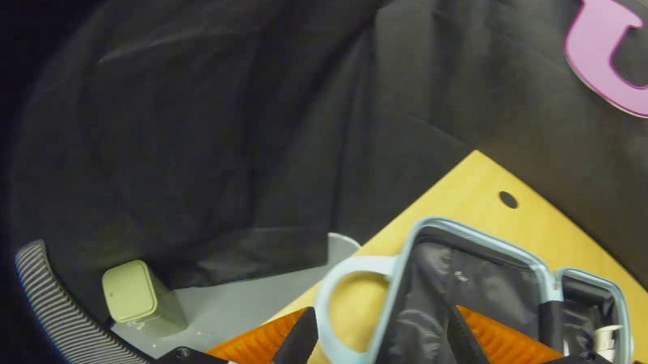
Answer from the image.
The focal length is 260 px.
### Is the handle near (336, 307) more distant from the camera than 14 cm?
yes

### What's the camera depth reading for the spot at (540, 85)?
39 cm

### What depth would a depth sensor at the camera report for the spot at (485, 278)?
24 cm

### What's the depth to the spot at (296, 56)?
52 cm

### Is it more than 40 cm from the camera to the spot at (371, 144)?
yes

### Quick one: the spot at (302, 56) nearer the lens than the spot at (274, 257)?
yes

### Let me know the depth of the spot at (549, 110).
40 cm

